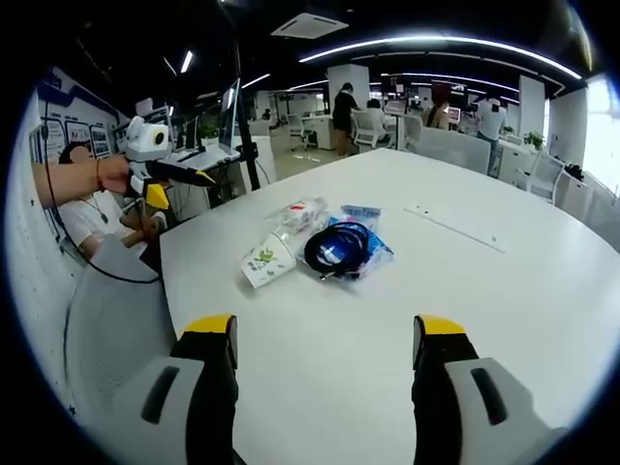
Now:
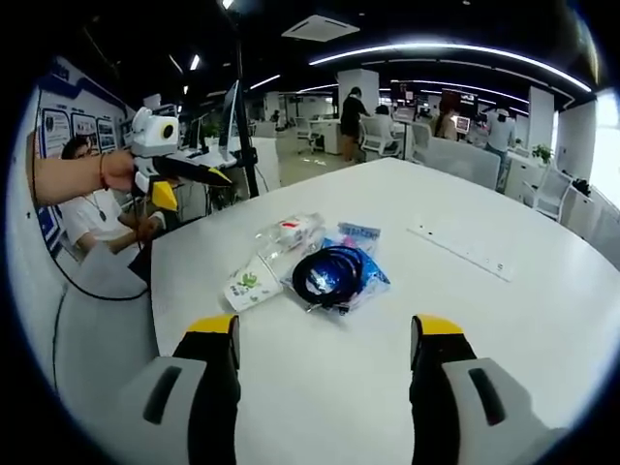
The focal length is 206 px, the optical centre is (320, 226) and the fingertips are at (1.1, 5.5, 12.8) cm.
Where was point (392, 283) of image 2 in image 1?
[396, 254]
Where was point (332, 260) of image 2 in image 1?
[340, 235]
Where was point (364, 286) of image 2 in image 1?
[371, 255]
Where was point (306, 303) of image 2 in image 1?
[319, 274]
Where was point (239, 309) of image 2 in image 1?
[257, 285]
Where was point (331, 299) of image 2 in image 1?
[342, 269]
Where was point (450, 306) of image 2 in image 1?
[450, 281]
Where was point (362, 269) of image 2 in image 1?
[368, 242]
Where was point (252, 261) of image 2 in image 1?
[267, 238]
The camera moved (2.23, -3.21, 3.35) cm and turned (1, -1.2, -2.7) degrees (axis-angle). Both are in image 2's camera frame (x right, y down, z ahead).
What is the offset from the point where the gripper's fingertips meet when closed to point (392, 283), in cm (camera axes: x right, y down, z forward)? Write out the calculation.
Same point in image 1: (396, 254)
Lens distortion: too large to triangulate
Depth by eye ≈ 33.4 cm
Right of the camera ≈ 12.6 cm
Down from the camera ≈ 9.9 cm
Offset = (right, down, depth) - fingertips = (12.6, 9.9, 33.4) - (1.1, 5.5, 12.8) = (11.5, 4.4, 20.6) cm
Would the fingertips close on that exact spot? no
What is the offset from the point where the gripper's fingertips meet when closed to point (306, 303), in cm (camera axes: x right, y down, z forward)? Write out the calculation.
Same point in image 1: (319, 274)
Lens distortion: too large to triangulate
Depth by eye ≈ 31.0 cm
Right of the camera ≈ -2.3 cm
Down from the camera ≈ 12.3 cm
Offset = (right, down, depth) - fingertips = (-2.3, 12.3, 31.0) - (1.1, 5.5, 12.8) = (-3.4, 6.8, 18.2) cm
Would the fingertips close on that exact spot? no
